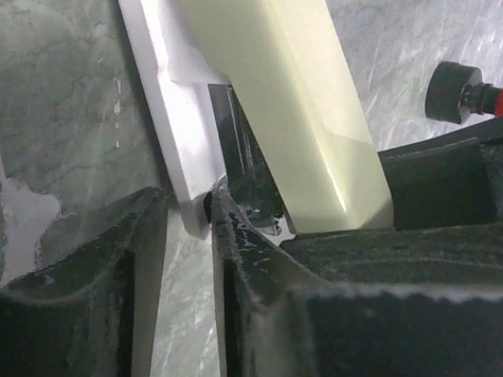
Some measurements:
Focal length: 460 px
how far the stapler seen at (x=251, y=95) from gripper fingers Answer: 55 mm
